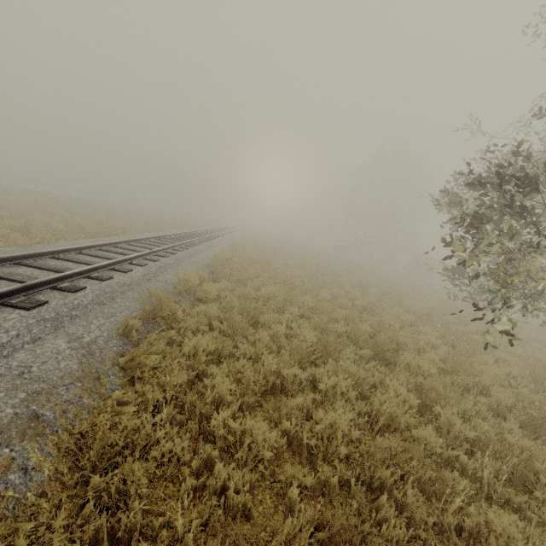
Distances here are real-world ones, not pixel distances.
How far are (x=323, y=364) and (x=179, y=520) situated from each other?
4.35 meters

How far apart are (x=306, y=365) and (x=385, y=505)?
9.22ft

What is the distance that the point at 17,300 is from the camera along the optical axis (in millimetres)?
4512

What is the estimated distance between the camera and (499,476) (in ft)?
12.4

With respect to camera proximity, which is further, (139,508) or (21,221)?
(21,221)

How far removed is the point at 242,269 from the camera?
1335 cm

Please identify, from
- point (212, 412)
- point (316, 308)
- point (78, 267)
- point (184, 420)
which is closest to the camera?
point (212, 412)

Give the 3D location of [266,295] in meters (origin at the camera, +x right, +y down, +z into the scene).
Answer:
(-0.23, 0.80, 9.70)

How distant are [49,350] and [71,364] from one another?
18.5 inches

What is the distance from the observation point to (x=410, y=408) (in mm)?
5113

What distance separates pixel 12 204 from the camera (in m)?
16.9

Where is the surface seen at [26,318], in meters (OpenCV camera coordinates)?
(-3.77, 0.70, 4.18)

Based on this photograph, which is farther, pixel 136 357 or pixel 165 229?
pixel 165 229

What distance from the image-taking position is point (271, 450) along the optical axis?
3.42 meters

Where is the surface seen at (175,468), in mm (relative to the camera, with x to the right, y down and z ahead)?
(-1105, 2215, 3088)

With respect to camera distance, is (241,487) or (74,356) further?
(74,356)

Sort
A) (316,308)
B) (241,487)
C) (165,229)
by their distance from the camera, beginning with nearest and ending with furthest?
(241,487)
(316,308)
(165,229)

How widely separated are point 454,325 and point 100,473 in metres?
13.2

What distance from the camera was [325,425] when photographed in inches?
142

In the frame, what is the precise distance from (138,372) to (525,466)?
20.4 ft

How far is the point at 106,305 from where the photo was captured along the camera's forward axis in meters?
5.59
